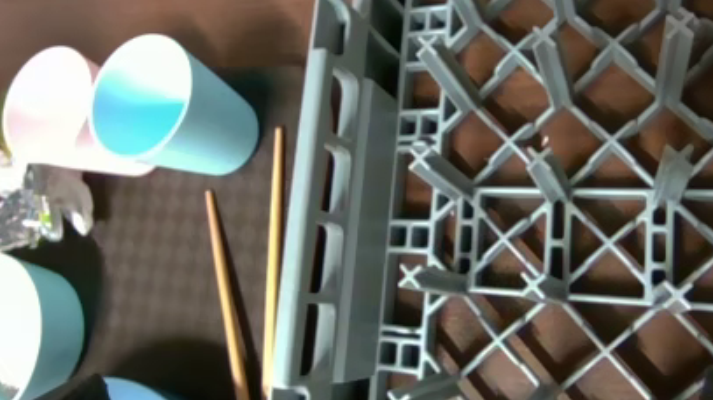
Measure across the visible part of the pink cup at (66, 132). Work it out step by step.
True span ≈ 8.1 cm
Opposite edges: (28, 62), (88, 171)
Apparent span = sqrt((88 - 28)^2 + (171 - 62)^2) = 124 px
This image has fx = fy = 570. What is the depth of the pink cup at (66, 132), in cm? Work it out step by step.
Depth = focal length * true span / apparent span = 570 * 8.1 / 124 = 37.2 cm
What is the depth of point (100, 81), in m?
0.34
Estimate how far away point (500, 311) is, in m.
0.31
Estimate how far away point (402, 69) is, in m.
0.34
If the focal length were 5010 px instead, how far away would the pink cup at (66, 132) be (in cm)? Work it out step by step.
Depth = focal length * true span / apparent span = 5010 * 8.1 / 124 = 327.3 cm
